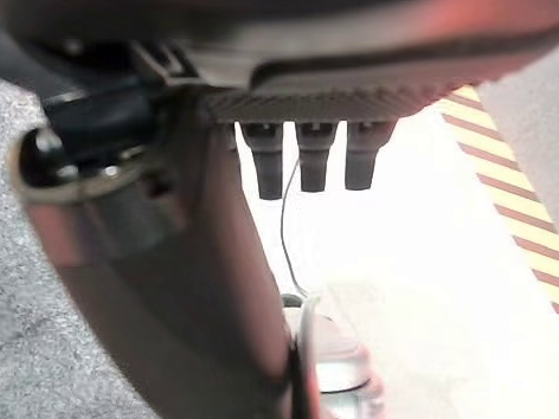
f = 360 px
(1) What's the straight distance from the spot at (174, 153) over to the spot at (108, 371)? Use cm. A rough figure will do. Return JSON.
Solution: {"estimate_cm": 61}
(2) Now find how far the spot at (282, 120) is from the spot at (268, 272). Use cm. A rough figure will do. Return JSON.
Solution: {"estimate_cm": 3}
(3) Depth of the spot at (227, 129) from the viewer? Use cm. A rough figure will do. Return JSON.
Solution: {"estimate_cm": 7}
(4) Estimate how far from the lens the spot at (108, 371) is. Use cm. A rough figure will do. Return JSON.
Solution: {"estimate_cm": 55}
